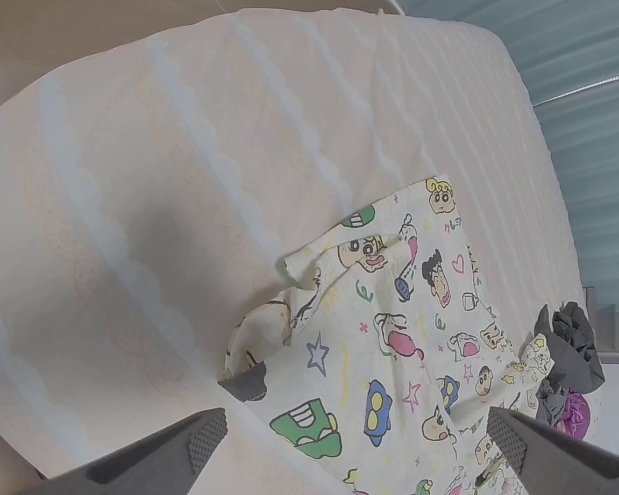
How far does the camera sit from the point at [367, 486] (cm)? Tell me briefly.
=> Looks like 16.1 cm.
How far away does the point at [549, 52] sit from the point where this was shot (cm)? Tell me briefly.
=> Estimated at 80.6 cm.
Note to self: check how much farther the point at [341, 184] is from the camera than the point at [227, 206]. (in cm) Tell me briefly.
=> By about 5.4 cm.
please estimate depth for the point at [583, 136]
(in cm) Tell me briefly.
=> 88.1 cm or so.
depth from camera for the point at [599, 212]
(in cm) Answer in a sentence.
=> The point at [599, 212] sits about 99.1 cm away.
